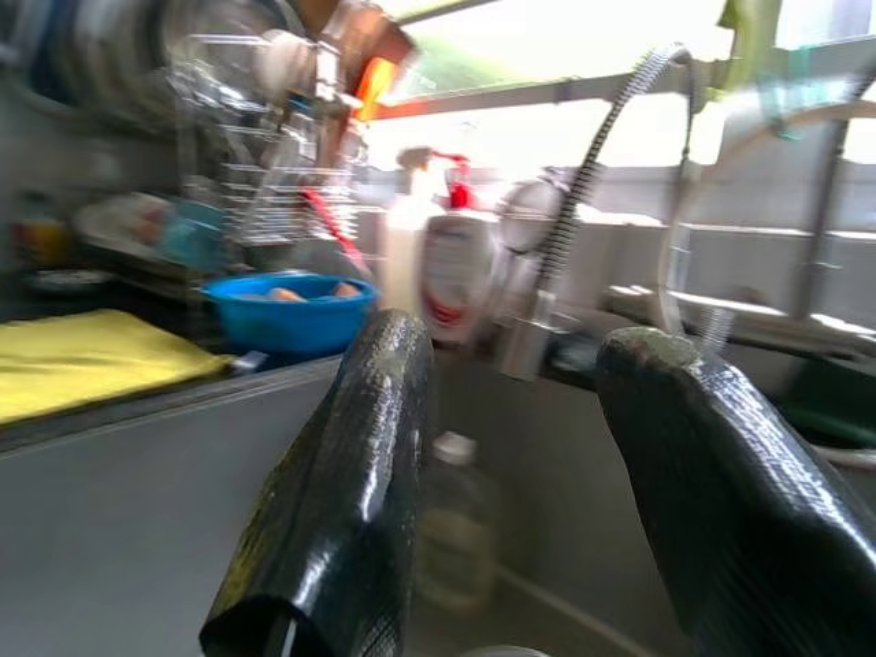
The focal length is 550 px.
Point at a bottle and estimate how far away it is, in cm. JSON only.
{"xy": [455, 567], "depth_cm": 51.0}
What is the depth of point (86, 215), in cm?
85.2
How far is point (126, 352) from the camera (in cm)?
49.6
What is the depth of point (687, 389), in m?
0.069
